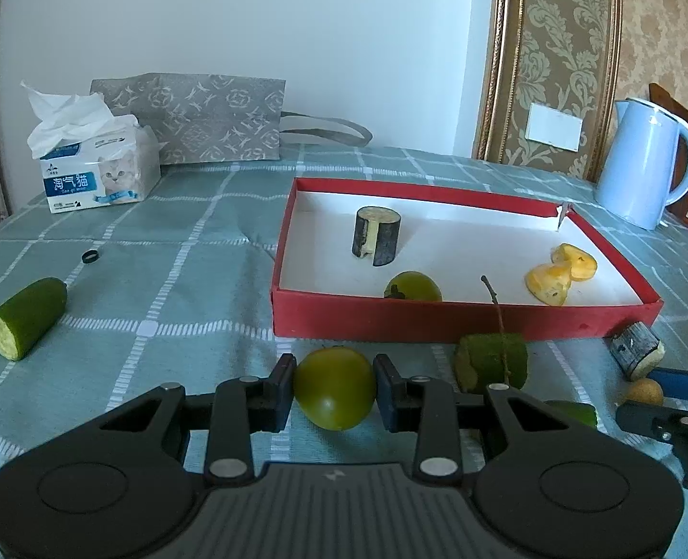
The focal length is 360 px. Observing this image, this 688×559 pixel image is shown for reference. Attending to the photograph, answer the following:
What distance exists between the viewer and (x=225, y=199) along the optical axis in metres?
0.36

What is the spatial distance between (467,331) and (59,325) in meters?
0.27

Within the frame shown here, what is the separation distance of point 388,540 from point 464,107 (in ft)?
2.80

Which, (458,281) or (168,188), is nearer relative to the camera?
(458,281)

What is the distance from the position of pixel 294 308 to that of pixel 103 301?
14.3 cm

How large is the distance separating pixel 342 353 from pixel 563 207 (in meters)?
0.37

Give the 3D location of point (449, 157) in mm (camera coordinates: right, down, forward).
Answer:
(199, -230, 629)

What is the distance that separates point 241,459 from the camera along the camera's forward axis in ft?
0.21

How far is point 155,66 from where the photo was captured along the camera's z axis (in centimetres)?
60.9

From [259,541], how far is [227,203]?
1.160 ft

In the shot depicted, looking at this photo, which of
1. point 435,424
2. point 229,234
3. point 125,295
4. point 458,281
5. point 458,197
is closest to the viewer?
point 435,424

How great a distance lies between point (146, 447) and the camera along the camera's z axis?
0.199 feet

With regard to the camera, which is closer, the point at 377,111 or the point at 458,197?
the point at 458,197

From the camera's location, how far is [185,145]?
0.43m

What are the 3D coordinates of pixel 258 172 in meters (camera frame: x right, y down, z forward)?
(-0.111, -0.140, 0.446)

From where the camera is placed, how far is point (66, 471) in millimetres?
46

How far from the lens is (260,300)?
0.758 feet

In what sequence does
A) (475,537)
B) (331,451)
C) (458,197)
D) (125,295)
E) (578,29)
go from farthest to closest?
(578,29) > (458,197) > (125,295) > (331,451) > (475,537)

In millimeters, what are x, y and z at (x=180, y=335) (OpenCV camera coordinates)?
(-97, 33, 197)

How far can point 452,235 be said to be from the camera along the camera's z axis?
13.17 inches

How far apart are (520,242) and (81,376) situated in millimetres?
387

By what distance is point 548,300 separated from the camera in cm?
25.3

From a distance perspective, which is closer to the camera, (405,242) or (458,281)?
(458,281)
